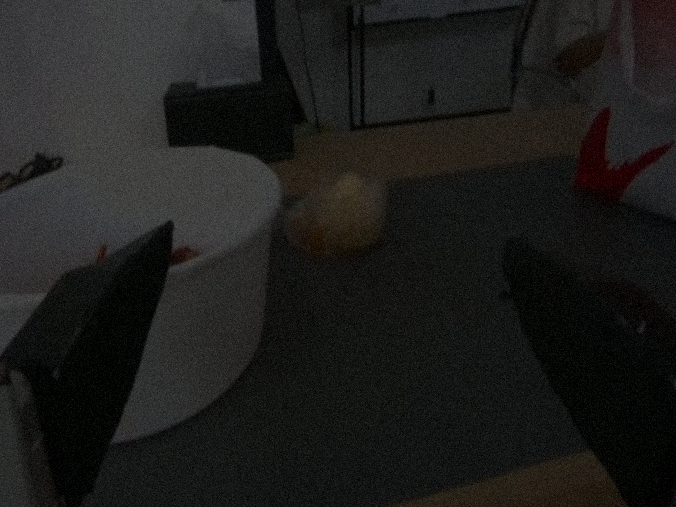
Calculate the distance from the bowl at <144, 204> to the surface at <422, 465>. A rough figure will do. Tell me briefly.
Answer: My estimate is 0.30 metres.
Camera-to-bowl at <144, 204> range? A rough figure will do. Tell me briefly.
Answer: It's roughly 0.39 metres from the lens.
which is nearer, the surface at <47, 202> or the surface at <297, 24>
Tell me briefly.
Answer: Going with the surface at <47, 202>.
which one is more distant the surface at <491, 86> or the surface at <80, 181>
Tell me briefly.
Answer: Farther: the surface at <491, 86>
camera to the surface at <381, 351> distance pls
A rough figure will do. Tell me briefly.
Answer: Approximately 0.32 metres.
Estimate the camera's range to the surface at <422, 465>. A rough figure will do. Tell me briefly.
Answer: Depth: 0.25 metres.
